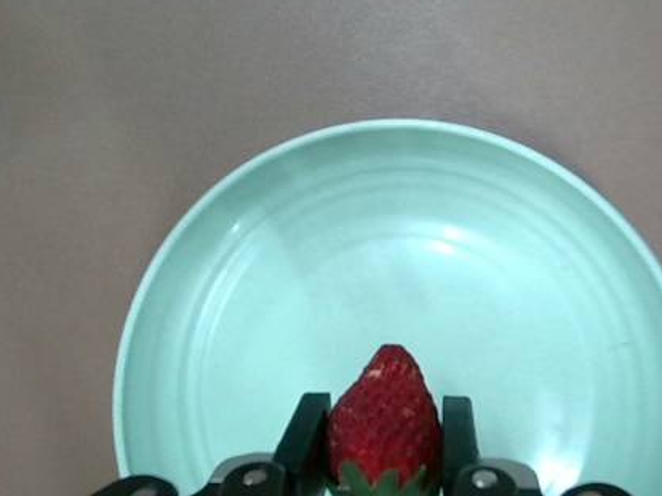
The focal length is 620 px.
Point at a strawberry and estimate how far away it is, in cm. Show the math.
Pixel: (384, 434)
Edge pixels: (327, 429), (442, 429)
Size in the image = 442 − 327 = 115 px
True size ≈ 2.6 cm
Distance from the camera = focal length × true size / size in the image = 620 × 2.6 / 115 = 14.0 cm
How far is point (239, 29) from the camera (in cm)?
24.0
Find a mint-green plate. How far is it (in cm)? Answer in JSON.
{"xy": [430, 237], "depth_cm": 22.5}
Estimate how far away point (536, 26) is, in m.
0.227
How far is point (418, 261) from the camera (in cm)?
22.6
